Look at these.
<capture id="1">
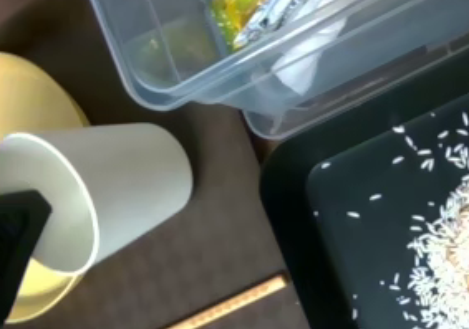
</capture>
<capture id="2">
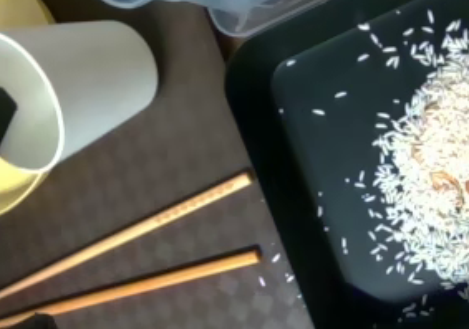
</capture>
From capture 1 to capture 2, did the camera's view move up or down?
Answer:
down
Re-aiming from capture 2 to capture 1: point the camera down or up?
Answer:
up
